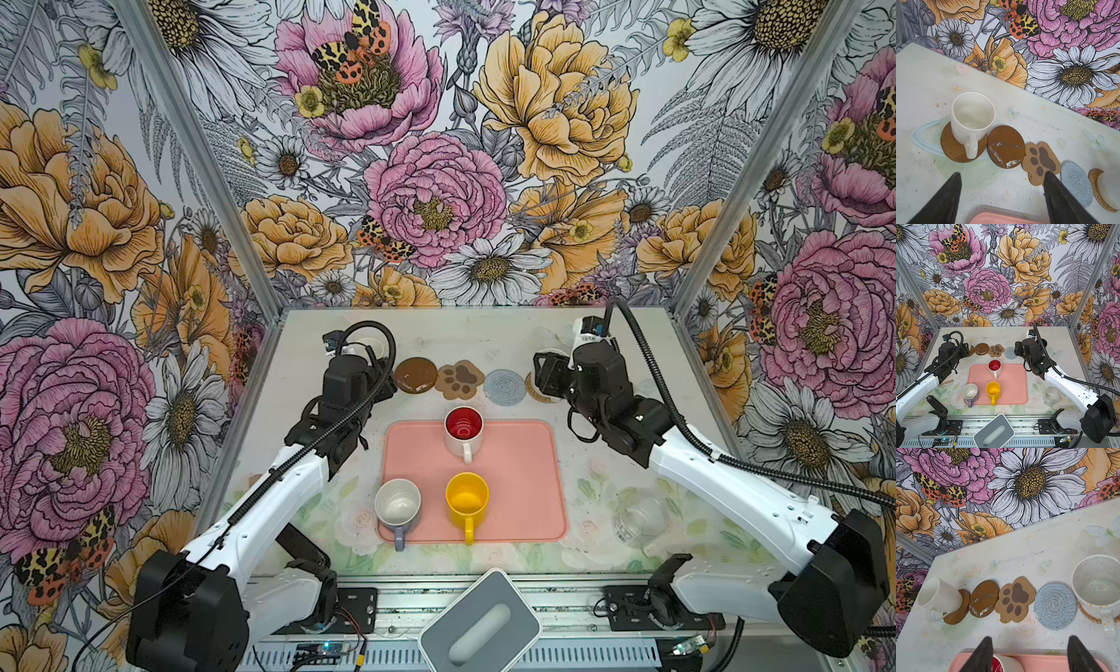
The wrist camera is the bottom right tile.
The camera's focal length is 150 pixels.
the speckled cup seen at (1100, 584) lateral position vs fingertips = 15.8 centimetres right
